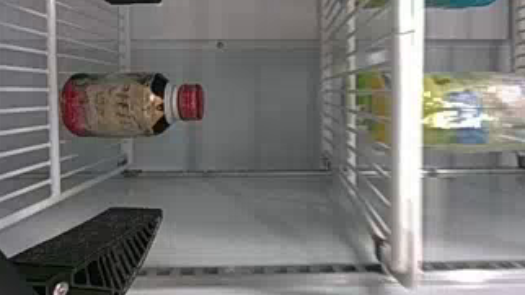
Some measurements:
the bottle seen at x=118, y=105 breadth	6.1 centimeters.
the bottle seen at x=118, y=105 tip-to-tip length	13.2 centimeters.
